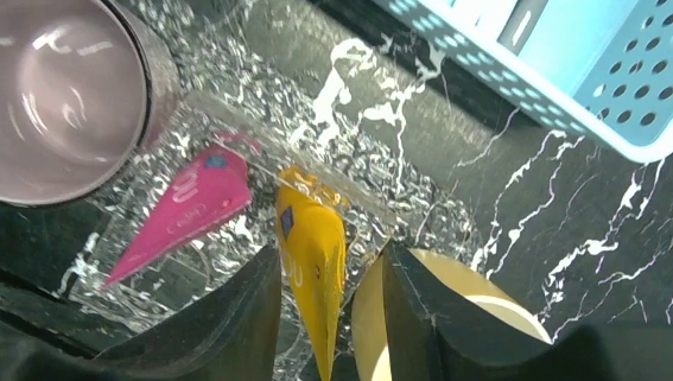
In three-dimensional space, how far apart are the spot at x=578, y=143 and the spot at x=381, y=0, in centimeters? The distance is about 14.9 centimeters.
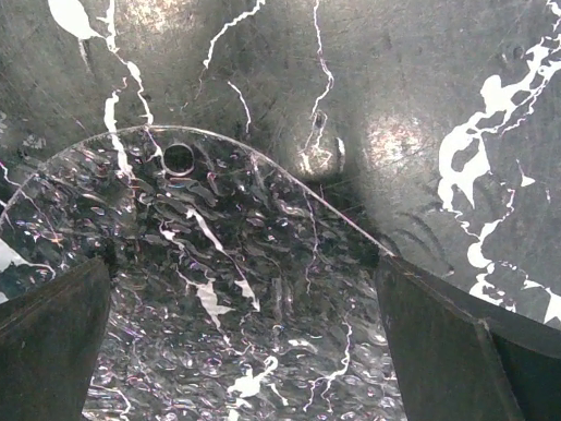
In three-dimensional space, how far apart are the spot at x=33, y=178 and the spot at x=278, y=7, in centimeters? The distance is about 8.8 centimeters.
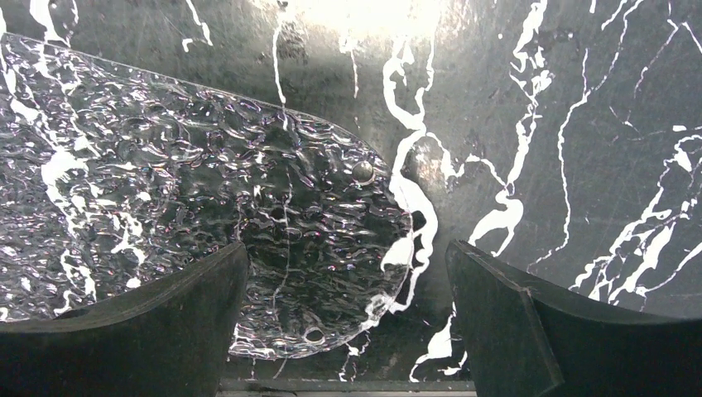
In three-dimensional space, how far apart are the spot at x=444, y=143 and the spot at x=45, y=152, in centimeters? The distance is about 15.4 centimeters.
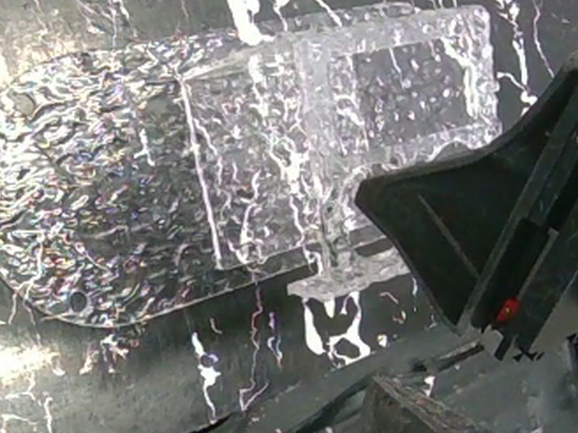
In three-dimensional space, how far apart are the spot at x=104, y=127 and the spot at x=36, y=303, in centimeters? The distance is about 8.1 centimeters.
